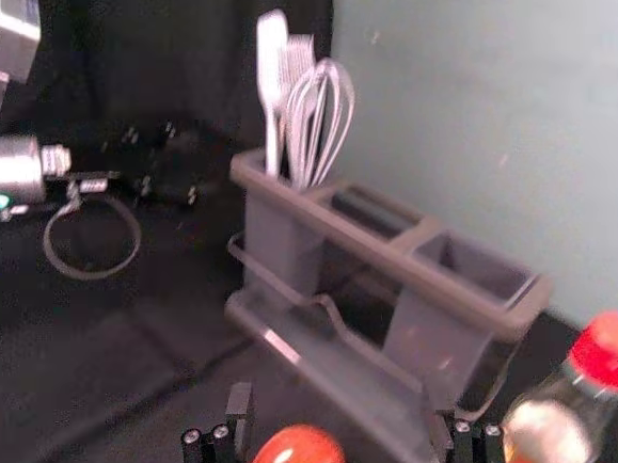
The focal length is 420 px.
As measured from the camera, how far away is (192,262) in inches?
18.45

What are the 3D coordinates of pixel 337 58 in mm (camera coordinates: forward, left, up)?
(923, -63, 379)

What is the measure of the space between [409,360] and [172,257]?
298 mm

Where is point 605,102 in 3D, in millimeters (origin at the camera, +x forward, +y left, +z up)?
(619, -438, 190)

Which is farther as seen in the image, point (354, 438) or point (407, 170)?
point (407, 170)

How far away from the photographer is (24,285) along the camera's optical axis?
0.409 meters

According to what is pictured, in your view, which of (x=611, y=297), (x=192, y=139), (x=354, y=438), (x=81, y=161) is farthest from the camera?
(x=611, y=297)

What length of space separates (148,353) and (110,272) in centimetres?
9.1

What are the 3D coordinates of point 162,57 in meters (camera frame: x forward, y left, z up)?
(0.806, 0.279, 0.334)

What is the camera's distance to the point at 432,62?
2.556 ft

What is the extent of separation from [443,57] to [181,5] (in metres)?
0.487

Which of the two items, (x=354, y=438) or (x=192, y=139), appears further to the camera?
(x=192, y=139)

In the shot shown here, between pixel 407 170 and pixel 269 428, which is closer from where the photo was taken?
pixel 269 428

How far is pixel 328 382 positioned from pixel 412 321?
112mm

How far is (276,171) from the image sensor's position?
1.100 feet

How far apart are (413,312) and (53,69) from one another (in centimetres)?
73.7

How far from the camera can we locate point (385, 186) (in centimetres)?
94.7

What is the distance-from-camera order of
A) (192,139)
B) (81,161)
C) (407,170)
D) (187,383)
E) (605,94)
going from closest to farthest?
(187,383) → (81,161) → (192,139) → (605,94) → (407,170)

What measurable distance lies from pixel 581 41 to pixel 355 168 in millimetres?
489

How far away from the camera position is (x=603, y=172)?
649 millimetres

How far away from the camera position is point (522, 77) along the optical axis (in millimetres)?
683

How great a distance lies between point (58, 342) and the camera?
36.0 centimetres

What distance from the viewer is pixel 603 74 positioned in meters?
0.610
